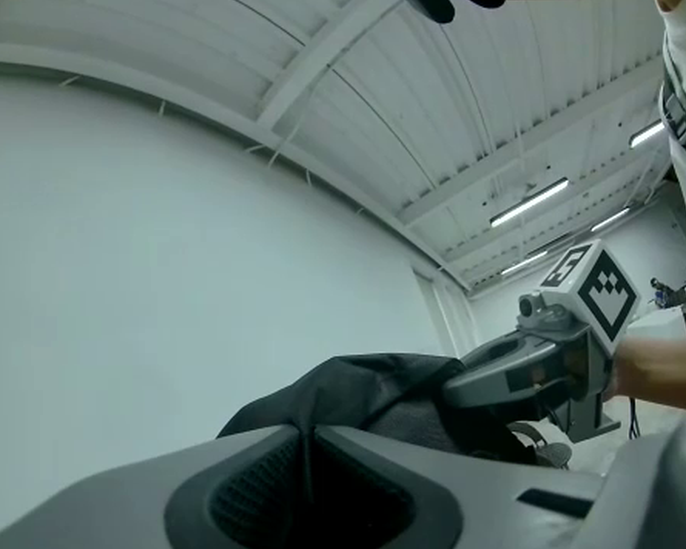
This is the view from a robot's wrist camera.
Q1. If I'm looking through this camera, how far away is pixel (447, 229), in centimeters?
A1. 371.5 cm

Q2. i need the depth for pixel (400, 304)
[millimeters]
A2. 2295 mm

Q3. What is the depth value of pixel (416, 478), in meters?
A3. 0.059 m

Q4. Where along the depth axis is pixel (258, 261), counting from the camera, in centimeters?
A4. 112.6 cm

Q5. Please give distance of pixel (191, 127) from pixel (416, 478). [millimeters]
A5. 1836 mm

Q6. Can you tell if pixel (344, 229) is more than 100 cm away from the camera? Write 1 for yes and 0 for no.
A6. 1

